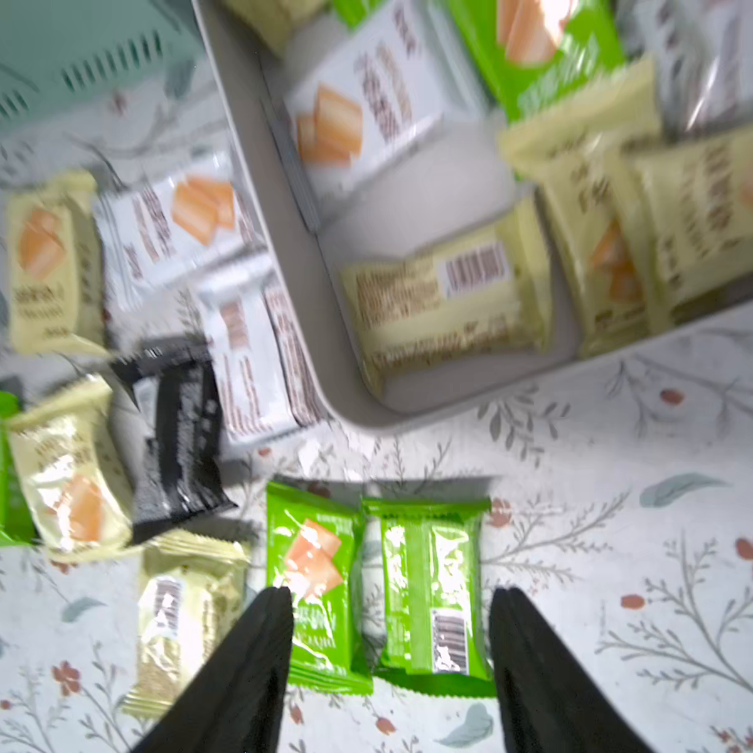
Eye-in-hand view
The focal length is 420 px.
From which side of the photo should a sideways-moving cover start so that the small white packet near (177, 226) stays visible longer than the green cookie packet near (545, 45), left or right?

Right.

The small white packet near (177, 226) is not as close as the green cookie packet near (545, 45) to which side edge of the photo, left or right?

Right.

